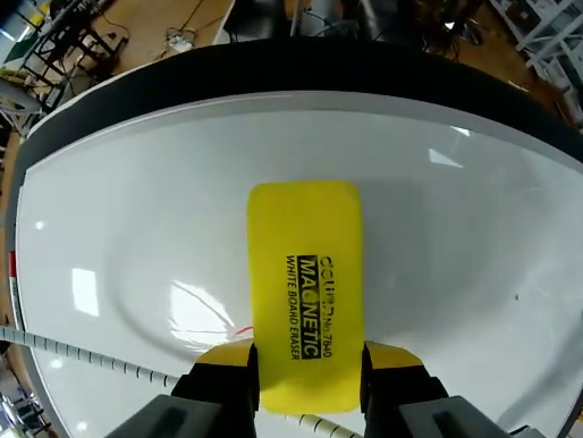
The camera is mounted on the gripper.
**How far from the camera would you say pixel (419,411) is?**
About 4.2cm.

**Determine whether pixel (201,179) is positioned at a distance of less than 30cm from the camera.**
Yep

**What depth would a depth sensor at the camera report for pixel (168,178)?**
14.1cm.

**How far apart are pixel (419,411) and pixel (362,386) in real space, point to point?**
Roughly 3.8cm.

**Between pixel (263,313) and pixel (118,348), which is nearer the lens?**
Pixel (263,313), I think.

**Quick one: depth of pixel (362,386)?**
7.6cm.

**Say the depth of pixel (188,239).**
Its depth is about 13.5cm.

